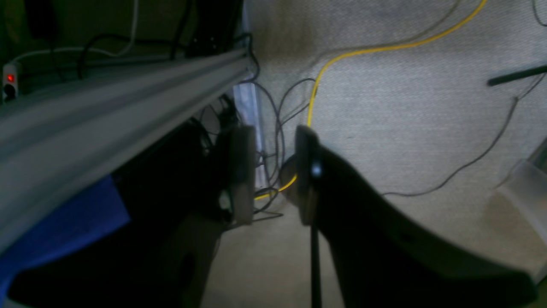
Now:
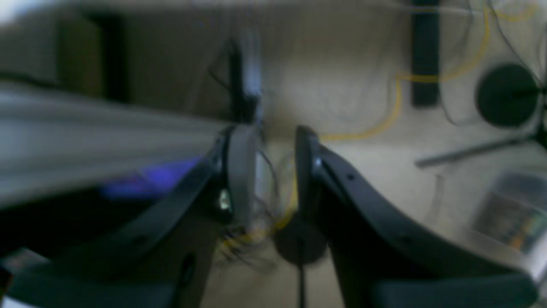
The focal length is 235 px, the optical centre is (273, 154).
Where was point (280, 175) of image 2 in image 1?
[283, 110]
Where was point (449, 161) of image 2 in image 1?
[539, 74]
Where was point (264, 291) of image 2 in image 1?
[276, 233]
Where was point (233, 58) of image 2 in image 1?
out of view
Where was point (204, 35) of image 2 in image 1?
out of view
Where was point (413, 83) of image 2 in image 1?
out of view
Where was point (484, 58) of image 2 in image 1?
out of view
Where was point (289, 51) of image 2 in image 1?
out of view
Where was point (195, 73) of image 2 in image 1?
out of view
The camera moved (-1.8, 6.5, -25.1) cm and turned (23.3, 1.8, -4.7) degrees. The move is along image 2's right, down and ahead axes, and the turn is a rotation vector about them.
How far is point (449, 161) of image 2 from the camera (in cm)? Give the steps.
Match in image 1: (539, 74)
Lens distortion: too large to triangulate
Depth ≈ 81.6 cm
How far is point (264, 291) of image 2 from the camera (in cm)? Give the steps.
Match in image 1: (276, 233)
Lens distortion: small
With the camera's turn undone = (276, 233) rotated by (-23.3, -1.8, 4.7) degrees = (255, 364)
Shift in y = 364 - 291 = 73 px
Pixels from centre = 364 - 154 = 210 px
Depth = (focal length · move down - pixels from centre · move ahead) / shift = (235 · 6.5 - 210 · (-25.1)) / 73 = (1527.5 - (-5271)) / 73 = 6798.5 / 73 = 93.1 cm
